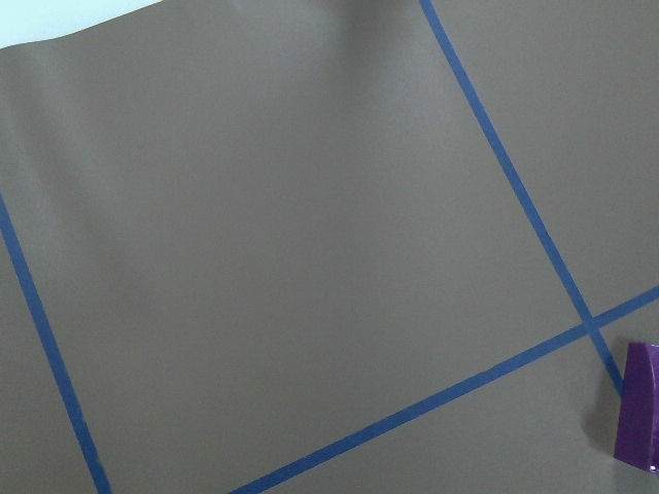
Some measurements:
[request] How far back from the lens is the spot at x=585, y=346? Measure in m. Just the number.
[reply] 0.396
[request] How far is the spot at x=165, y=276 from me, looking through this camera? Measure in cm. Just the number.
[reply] 38.3
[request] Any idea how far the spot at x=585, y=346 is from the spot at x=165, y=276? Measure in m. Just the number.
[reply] 0.348
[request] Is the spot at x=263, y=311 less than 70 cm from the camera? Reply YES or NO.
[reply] YES
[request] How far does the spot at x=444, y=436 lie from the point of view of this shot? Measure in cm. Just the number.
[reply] 37.8
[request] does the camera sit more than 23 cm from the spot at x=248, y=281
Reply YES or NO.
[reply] YES
